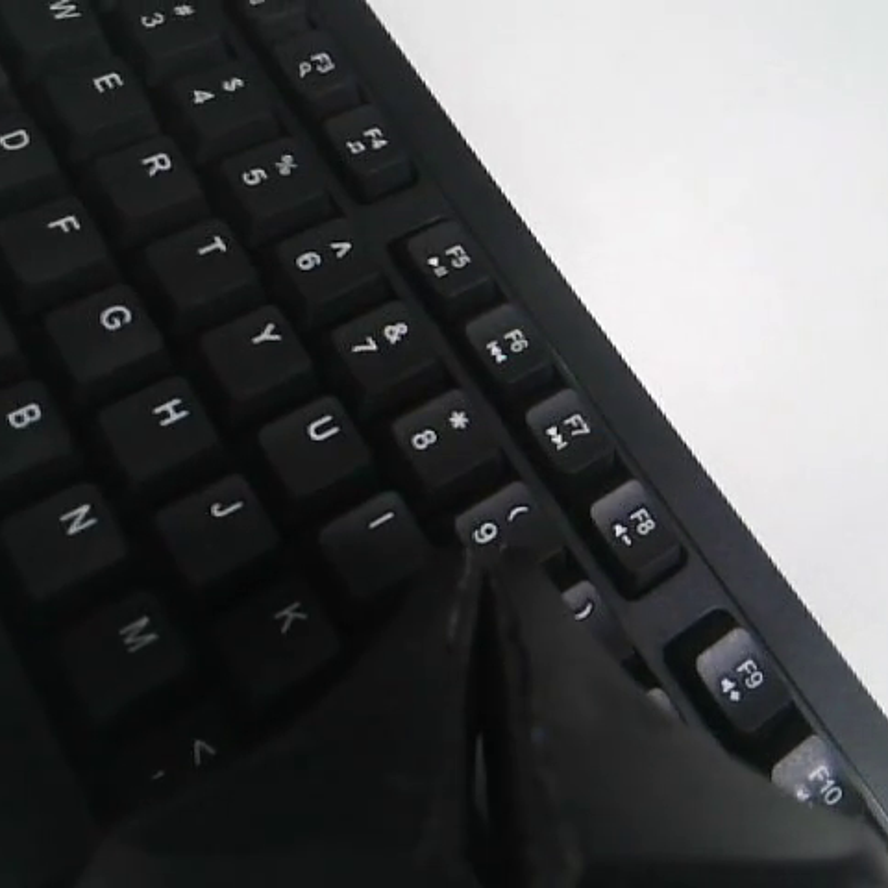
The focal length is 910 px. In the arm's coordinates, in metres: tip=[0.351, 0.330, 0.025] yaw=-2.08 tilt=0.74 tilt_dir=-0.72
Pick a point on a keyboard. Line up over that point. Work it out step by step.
Keyboard: pixel (158, 278)
Going straight down, the gripper lands at: (453, 675)
Gap right in the image ≈ -0.051 m
Gap up in the image ≈ 0.062 m
Image right, in the arm's axes = (cos(yaw), sin(yaw)) = (cos(-2.08), sin(-2.08)) = (-0.487, -0.873)
Image up, in the arm's axes = (-sin(yaw), cos(yaw)) = (0.873, -0.487)
Move = gap right × image right + gap up × image up = -0.051 × (-0.487, -0.873) + 0.062 × (0.873, -0.487) = (0.079, 0.014) m
Target = tip + move = (0.351, 0.330) + (0.079, 0.014) = (0.430, 0.344) m
Distance to move = √(0.079² + 0.014²) = 0.080 m
Lined up to begin with (within 0.02 m)? 0.080 ≥ 0.02, so no
